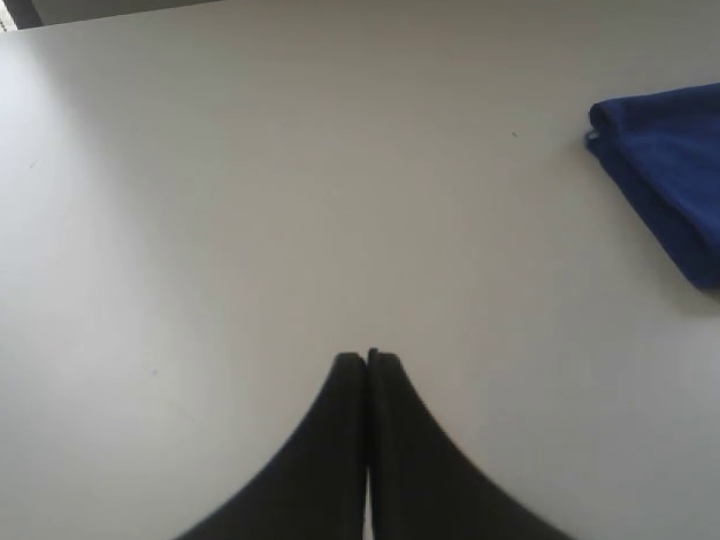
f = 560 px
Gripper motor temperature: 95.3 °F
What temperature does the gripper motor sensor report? 95.3 °F
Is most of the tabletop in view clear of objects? Yes, most of the tabletop is clear.
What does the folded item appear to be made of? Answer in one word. Fabric
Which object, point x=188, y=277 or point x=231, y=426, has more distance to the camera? Point x=188, y=277 is further.
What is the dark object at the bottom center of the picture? It is the robot's gripper.
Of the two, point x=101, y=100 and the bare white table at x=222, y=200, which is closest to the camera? The closer one is the bare white table at x=222, y=200.
